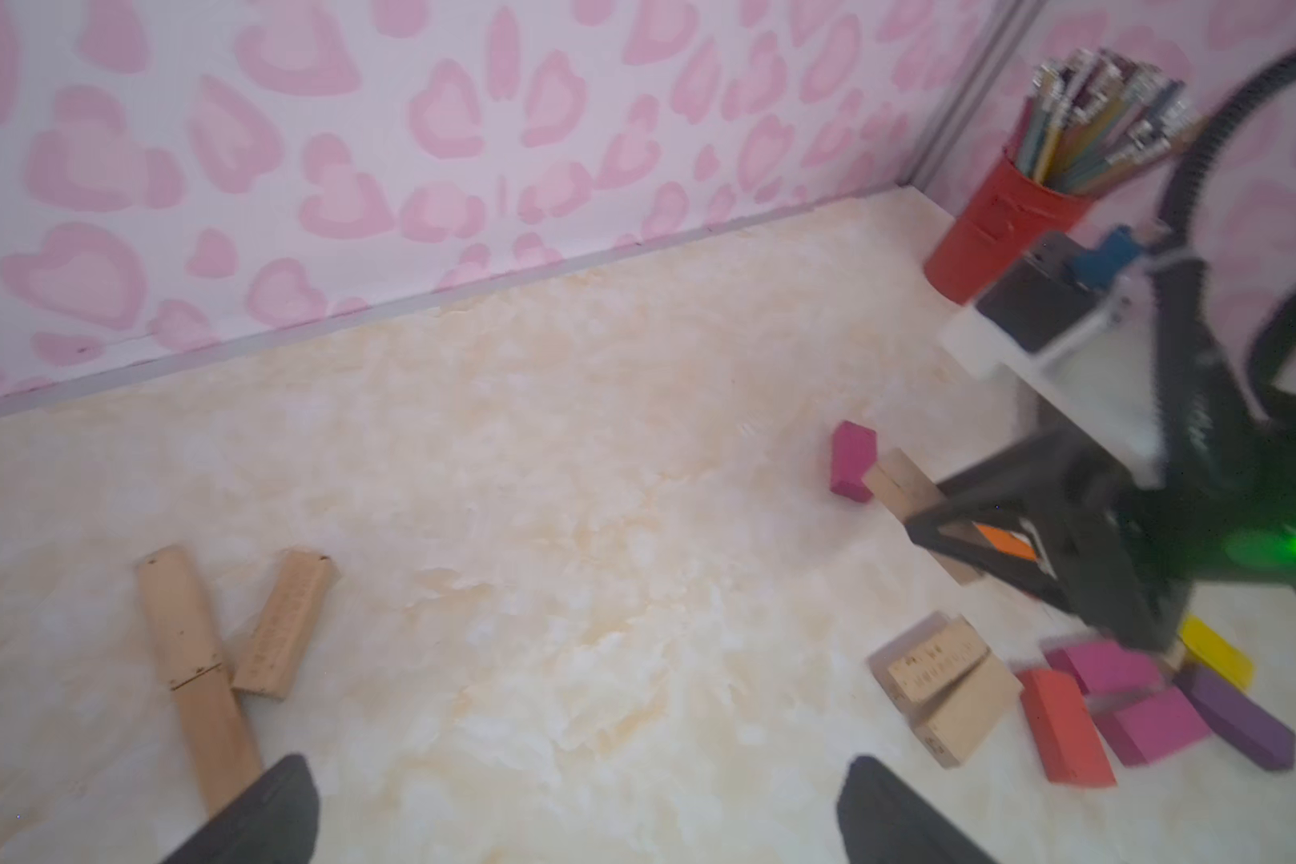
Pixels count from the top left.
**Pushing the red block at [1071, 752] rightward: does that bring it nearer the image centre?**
no

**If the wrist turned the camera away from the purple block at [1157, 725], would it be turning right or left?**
left

